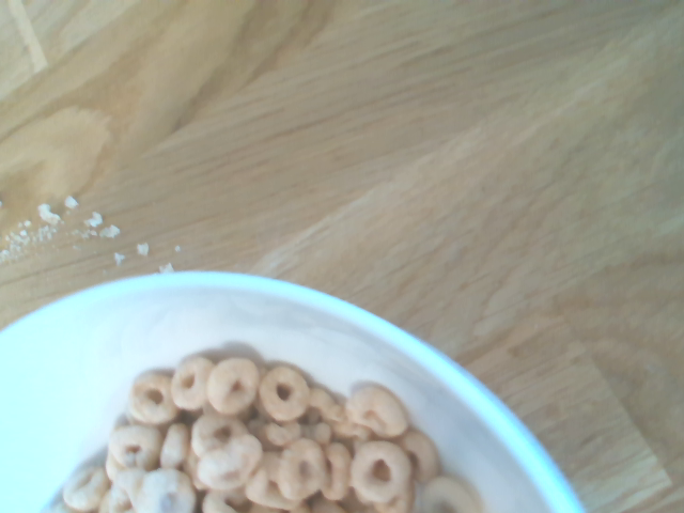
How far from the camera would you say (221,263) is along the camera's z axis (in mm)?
185

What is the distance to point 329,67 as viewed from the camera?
0.609ft

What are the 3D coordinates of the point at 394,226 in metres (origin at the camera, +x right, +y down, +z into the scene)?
(0.014, -0.007, 0.176)

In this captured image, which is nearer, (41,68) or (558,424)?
(558,424)

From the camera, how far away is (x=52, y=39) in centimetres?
21.0

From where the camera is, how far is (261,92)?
0.189m

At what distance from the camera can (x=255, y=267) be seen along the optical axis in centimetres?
18.3

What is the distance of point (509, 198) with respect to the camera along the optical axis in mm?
170

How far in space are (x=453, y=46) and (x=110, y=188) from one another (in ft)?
0.354

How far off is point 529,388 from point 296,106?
9.9 centimetres

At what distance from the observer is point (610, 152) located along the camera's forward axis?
16.6 cm

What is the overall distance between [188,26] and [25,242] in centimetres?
8.3

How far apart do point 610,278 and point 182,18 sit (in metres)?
0.145

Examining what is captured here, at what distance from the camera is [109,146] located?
0.198m

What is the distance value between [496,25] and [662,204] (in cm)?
6.4

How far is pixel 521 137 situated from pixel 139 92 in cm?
11.4

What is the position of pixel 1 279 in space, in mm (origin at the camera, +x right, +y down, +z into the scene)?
(-104, 8, 198)

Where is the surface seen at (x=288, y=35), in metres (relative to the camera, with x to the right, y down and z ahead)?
(-0.016, -0.064, 0.191)

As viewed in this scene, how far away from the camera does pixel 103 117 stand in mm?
200
